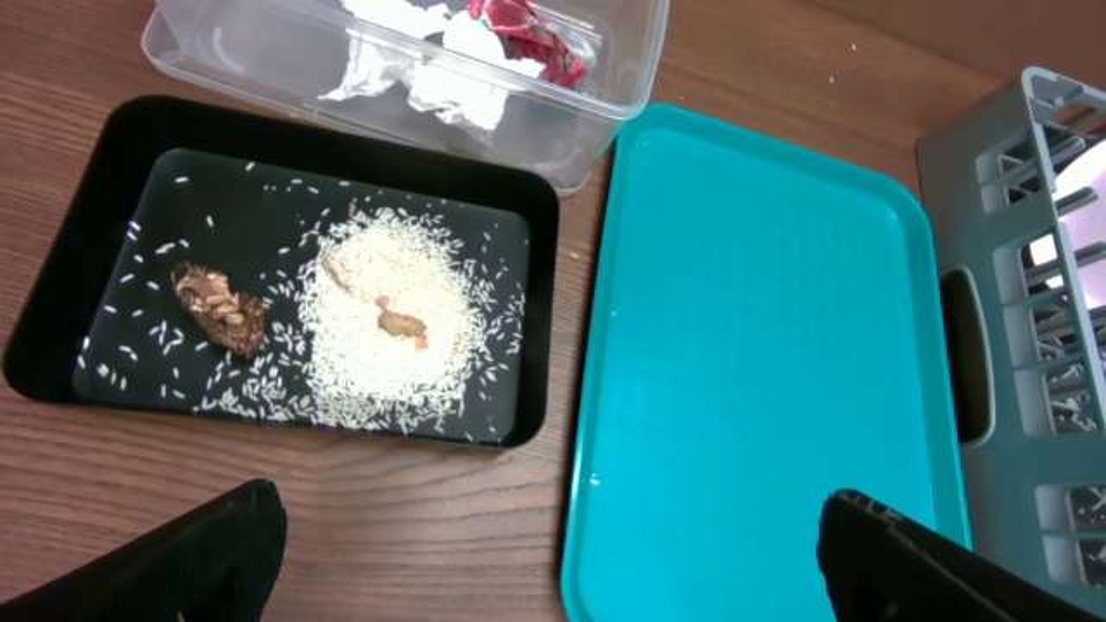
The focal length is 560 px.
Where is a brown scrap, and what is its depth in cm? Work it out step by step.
Pixel: (220, 310)
Edge pixels: (202, 330), (230, 291)
Size in the image = √((230 − 202)² + (330 − 291)²) = 48 px
Real size ≈ 2.6 cm
Depth = focal length × real size ÷ size in the image = 560 × 2.6 ÷ 48 = 30.3 cm
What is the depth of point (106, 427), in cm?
30.0
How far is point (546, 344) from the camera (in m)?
0.344
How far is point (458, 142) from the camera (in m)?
0.396
